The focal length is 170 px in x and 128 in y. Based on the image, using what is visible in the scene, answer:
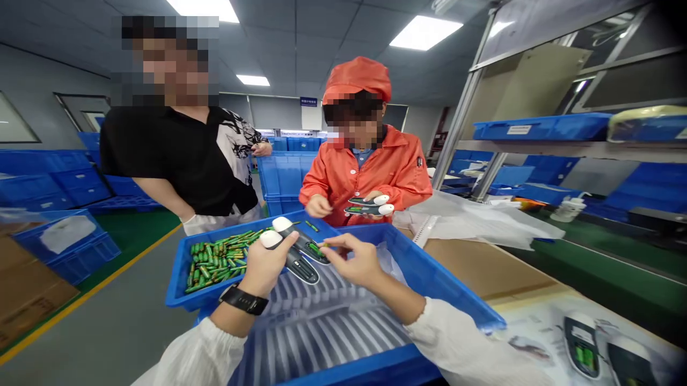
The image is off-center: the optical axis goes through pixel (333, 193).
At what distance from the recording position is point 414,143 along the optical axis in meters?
0.566

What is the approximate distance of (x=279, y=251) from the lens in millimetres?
307

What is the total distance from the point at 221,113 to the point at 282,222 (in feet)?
2.545

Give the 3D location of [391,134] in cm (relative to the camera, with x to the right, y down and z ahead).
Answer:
(19.8, -26.6, 57.2)

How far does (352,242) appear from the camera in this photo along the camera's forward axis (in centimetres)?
28.7

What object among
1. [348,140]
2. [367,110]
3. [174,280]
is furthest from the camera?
[348,140]

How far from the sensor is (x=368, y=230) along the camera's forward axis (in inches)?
25.64

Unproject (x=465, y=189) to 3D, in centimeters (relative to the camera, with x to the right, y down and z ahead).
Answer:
(93.7, -3.7, 118.4)

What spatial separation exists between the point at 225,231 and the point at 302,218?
0.248 metres

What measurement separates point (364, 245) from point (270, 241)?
0.178m

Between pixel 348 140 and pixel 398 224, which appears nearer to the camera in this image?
pixel 348 140

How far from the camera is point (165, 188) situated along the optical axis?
2.147 ft

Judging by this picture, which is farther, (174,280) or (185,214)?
(185,214)

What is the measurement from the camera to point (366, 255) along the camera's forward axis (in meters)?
0.280

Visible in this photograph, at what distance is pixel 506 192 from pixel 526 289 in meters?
0.922

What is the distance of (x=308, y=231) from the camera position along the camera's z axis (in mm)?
581

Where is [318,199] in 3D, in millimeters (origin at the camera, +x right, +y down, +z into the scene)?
(-46, 24, 505)

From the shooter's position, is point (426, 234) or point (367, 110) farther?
point (426, 234)

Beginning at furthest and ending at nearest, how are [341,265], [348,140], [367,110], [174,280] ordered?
[348,140]
[367,110]
[174,280]
[341,265]

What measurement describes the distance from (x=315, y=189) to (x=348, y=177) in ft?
0.451

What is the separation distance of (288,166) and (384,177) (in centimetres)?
49.0

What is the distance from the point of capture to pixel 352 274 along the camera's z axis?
10.99 inches

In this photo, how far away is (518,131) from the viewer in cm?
50.8
